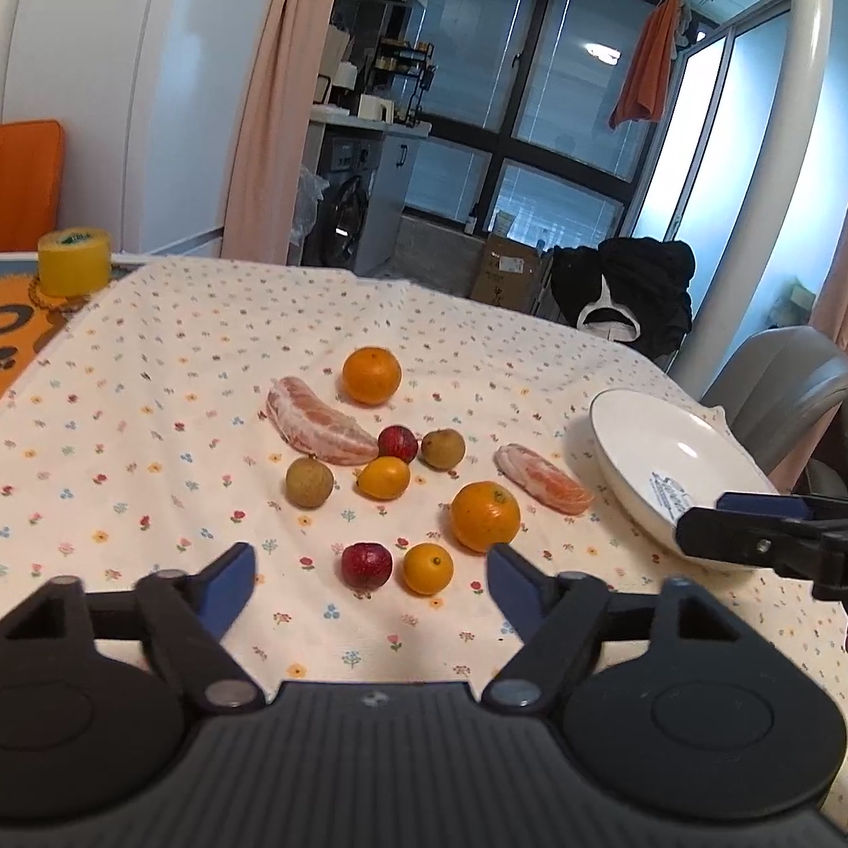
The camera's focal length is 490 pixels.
Q1. Could you check which is nearer to the camera, the red fruit at x=365, y=560 or the cloth at x=644, y=89?
A. the red fruit
B. the cloth
A1. A. the red fruit

Q2. What does the red fruit at x=365, y=560 measure across?
A2. 2.4 centimeters

Q3. How far is the orange at x=484, y=511 from where the picture was taken?
A. 43.5 centimeters
B. 25.0 centimeters
A3. B. 25.0 centimeters

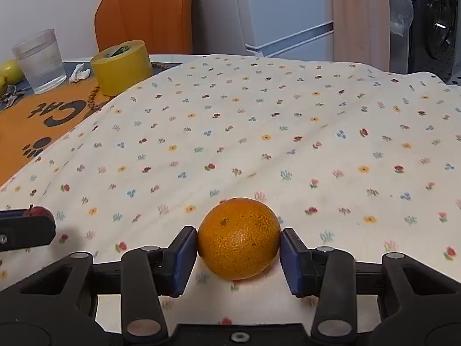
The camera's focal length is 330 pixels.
Q4. What does the duller brownish-yellow fruit at x=239, y=233 measure across?
A. 1.8 centimeters
B. 2.6 centimeters
C. 5.4 centimeters
D. 3.7 centimeters
A4. D. 3.7 centimeters

Q5. How far is the duller brownish-yellow fruit at x=239, y=233 from where the picture was taken?
A. 7.5 centimeters
B. 4.1 centimeters
C. 13.4 centimeters
A5. C. 13.4 centimeters

